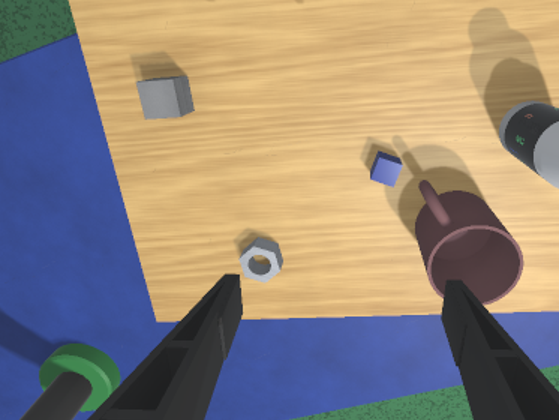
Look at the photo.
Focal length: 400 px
Q1. Sideways distance, fingertips to the cube @ column 385, row 168? I need it in centimeters.
A1. 3.7 cm right

Q2. Estimate the distance between the fingertips and the nut. I need it in centimeters.
A2. 32.3 cm

Q3. Side offset from my fingertips to the cube @ column 165, row 96? I need it in centimeters.
A3. 15.6 cm left

Q4. How much more must the gripper move forward for its fingers to be level with the cube @ column 385, row 168? I need it in centimeters.
A4. 24.7 cm

Q5. Is the target, the mug, left or right of where the fingers are?
A5. Right

Q6. What side-to-side motion aligns the claw with the surface at column 450, row 144? I need it in centimeters.
A6. 10.0 cm right

Q7. Am I, at my fingertips, closer than 23 cm to the surface at column 310, row 195?
A7. No

